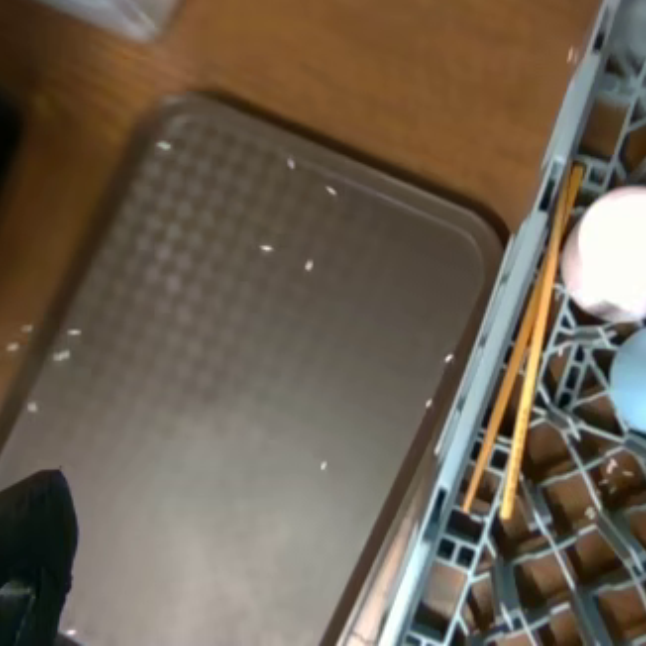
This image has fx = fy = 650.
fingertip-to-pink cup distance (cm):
28.0
